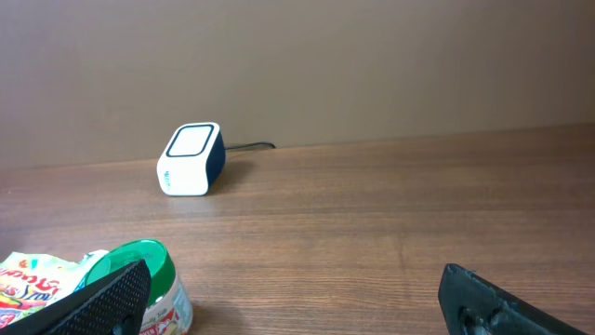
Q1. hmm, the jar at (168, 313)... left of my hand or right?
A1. Left.

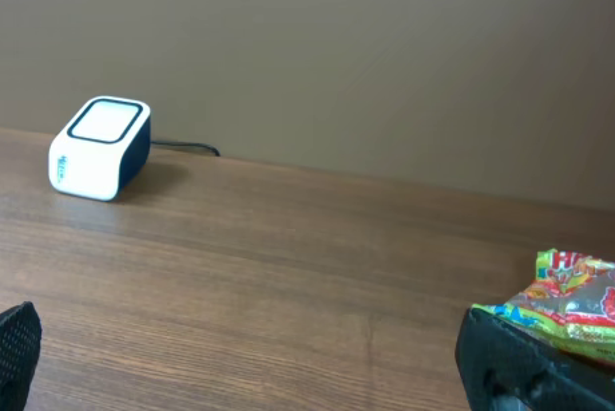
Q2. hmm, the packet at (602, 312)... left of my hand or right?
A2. Right.

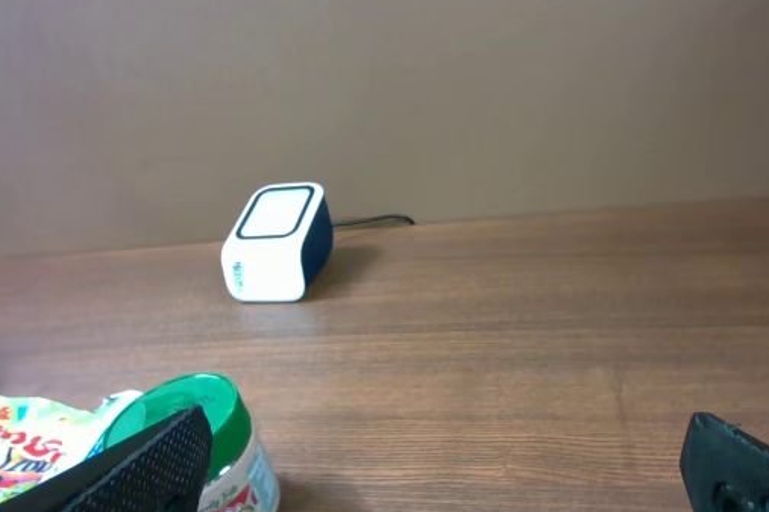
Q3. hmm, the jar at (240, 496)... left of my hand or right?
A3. Left.

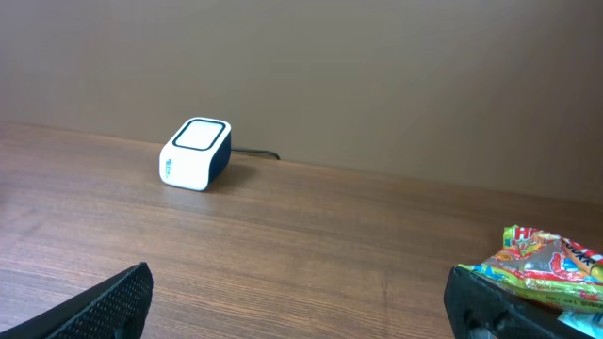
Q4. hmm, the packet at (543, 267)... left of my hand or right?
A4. Right.

